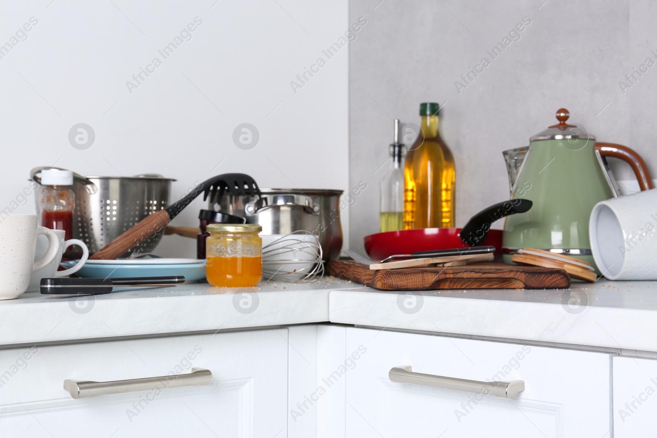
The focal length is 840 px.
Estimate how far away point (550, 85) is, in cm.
144.7
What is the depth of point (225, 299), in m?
1.063
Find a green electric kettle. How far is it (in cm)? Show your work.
Position in the image: (562, 188)
Endpoints: (510, 262), (594, 137)
Size in pixels = √((594 - 510)² + (262 - 137)²) = 151 px
True size ≈ 23.1 cm
Distance = focal length · true size / size in pixels = 840 · 23.1 / 151 = 128.5 cm
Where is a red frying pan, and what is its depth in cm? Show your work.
Position in the image: (445, 234)
Endpoints: (365, 250), (531, 207)
Size in pixels = √((531 - 365)² + (250 - 207)²) = 171 px
True size ≈ 27.3 cm
Distance = focal length · true size / size in pixels = 840 · 27.3 / 171 = 134.1 cm
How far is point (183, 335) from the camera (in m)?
1.057
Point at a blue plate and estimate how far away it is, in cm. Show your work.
Position in the image: (141, 270)
Endpoints: (62, 264), (203, 272)
Size in pixels = √((203 - 62)² + (272 - 264)²) = 141 px
True size ≈ 20.2 cm
Distance = focal length · true size / size in pixels = 840 · 20.2 / 141 = 120.3 cm
